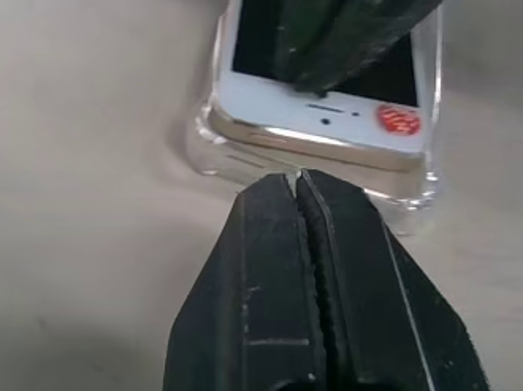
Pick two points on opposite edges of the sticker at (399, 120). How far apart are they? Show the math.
Actual size ≈ 1.1 cm
Endpoints: (377, 120), (420, 120)
Size in pixels = 420 − 377 = 43 px
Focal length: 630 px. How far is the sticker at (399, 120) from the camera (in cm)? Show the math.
Depth = focal length × actual size ÷ size in pixels = 630 × 1.1 ÷ 43 = 16.1 cm
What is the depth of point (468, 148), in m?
0.166
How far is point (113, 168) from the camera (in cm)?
14.2
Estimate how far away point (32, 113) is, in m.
0.150
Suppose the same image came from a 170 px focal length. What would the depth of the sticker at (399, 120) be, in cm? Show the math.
Depth = focal length × actual size ÷ size in pixels = 170 × 1.1 ÷ 43 = 4.3 cm
